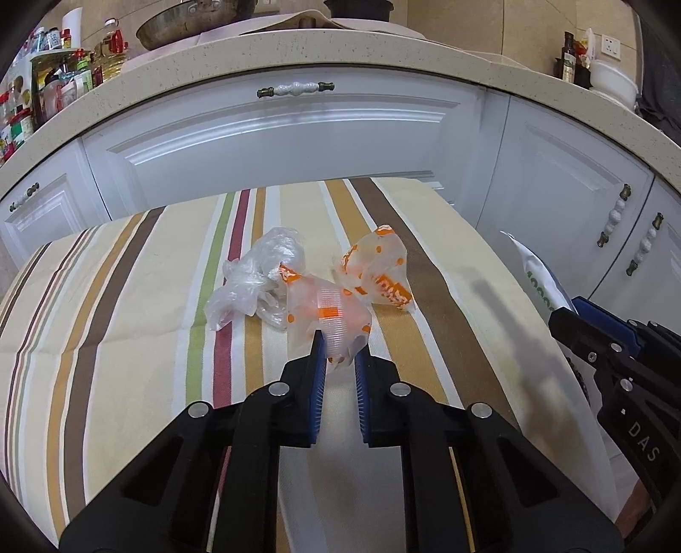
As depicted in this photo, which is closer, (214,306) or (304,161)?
(214,306)

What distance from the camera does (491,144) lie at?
47.0 centimetres

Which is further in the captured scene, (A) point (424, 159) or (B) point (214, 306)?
(A) point (424, 159)

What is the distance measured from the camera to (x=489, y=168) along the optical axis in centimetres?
50.2

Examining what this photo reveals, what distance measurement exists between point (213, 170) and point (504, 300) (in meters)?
0.447

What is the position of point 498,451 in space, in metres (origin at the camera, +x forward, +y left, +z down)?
(0.047, -0.041, 0.046)

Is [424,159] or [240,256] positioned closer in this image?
[240,256]

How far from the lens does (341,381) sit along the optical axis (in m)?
0.140

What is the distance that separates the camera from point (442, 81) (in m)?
0.377

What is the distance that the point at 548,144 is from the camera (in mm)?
330

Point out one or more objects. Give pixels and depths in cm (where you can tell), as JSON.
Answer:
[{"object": "striped tablecloth", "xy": [128, 298], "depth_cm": 18.0}, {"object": "crumpled clear plastic bag", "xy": [256, 277]}]

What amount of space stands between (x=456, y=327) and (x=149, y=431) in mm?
212

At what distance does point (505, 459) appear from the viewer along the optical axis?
0.049m

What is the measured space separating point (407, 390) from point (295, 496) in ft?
0.277

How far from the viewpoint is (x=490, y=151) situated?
0.482 meters

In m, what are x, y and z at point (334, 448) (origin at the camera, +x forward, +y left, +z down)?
(0.112, 0.004, 0.088)

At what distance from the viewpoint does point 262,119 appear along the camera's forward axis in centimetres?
35.5

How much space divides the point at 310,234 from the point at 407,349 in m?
0.138
